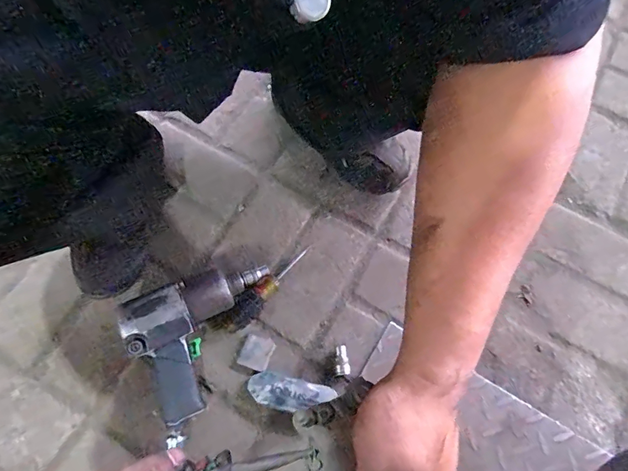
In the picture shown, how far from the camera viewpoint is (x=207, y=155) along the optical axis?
69.2cm

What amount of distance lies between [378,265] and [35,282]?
1.679ft

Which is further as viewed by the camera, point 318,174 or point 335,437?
point 318,174

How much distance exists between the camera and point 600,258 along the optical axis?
61.6cm

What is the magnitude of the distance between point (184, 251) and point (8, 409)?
0.305m

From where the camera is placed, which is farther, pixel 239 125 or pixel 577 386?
pixel 239 125

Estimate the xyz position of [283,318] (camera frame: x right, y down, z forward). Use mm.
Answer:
(-45, 123, 603)

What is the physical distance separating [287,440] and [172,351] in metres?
0.194

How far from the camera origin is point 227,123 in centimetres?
70.6

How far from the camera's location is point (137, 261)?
602 millimetres

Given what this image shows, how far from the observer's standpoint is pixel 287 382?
557 millimetres

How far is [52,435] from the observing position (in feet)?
1.833

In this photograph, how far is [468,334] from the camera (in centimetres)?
24.2

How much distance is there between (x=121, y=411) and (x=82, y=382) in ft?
0.241

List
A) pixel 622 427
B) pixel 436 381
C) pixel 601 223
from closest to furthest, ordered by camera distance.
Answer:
pixel 436 381
pixel 622 427
pixel 601 223

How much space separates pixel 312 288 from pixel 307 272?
0.086ft

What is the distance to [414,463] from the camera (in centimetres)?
23.1

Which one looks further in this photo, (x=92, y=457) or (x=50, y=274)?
(x=50, y=274)

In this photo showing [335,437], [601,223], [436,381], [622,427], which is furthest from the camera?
[601,223]

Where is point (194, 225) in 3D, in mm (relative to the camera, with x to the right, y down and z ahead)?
(-187, -16, 643)

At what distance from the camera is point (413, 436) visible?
23.5 centimetres

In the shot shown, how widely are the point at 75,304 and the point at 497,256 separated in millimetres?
605

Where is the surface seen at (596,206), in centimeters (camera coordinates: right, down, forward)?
(47.9, -4.9, 65.4)
